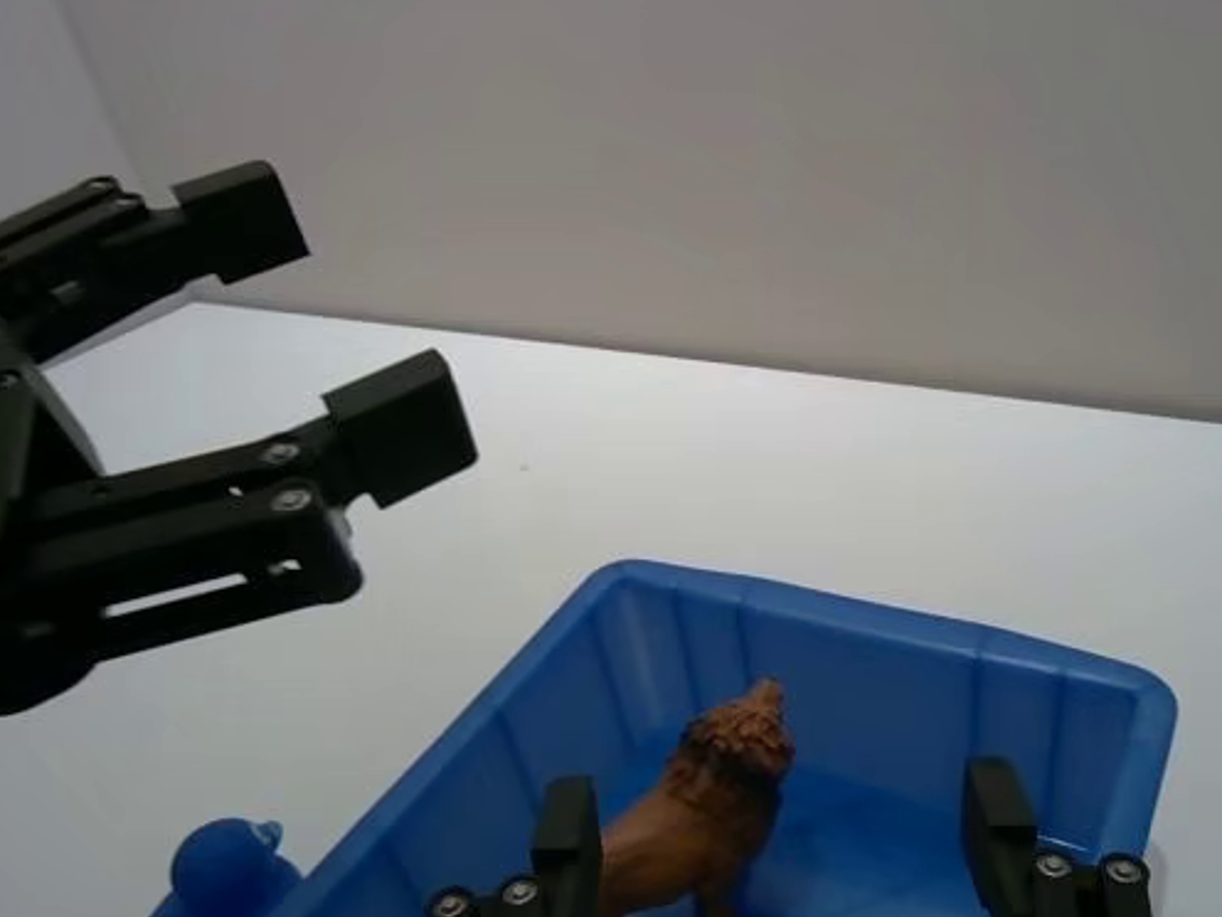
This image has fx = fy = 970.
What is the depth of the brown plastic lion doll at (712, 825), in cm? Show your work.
Physical size ≈ 3.6 cm
Opposite edges: (642, 796), (765, 847)
Size in pixels = sqrt((765 - 642)^2 + (847 - 796)^2) = 133 px
Distance from the camera = focal length * physical size / size in pixels = 970 * 3.6 / 133 = 26.3 cm
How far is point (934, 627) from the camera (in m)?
0.273
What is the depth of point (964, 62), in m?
0.439
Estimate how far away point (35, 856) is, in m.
0.345
